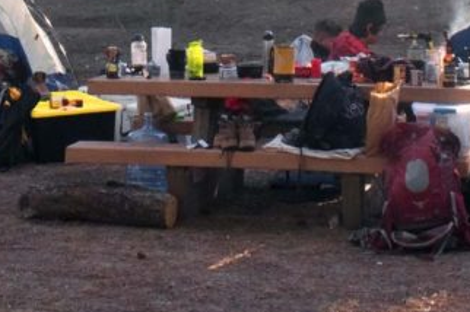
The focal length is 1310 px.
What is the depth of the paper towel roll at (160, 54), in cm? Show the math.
Opposite edges: (161, 26), (161, 77)
Physical size ≈ 35.3 cm
Size in pixels = 77 − 26 = 51 px
Distance = focal length × physical size / size in pixels = 1310 × 35.3 / 51 = 906.7 cm
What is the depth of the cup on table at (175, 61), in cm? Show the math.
Opposite edges: (175, 47), (175, 79)
Physical size ≈ 20.9 cm
Size in pixels = 79 − 47 = 32 px
Distance = focal length × physical size / size in pixels = 1310 × 20.9 / 32 = 855.6 cm
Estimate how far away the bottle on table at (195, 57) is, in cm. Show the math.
Opposite edges: (195, 40), (194, 79)
Physical size ≈ 25.1 cm
Size in pixels = √((195 − 194)² + (79 − 40)²) = 39 px
Distance = focal length × physical size / size in pixels = 1310 × 25.1 / 39 = 843.1 cm
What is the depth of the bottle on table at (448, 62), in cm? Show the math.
Opposite edges: (446, 31), (445, 86)
Physical size ≈ 32.9 cm
Size in pixels = √((446 − 445)² + (86 − 31)²) = 55 px
Distance = focal length × physical size / size in pixels = 1310 × 32.9 / 55 = 783.6 cm
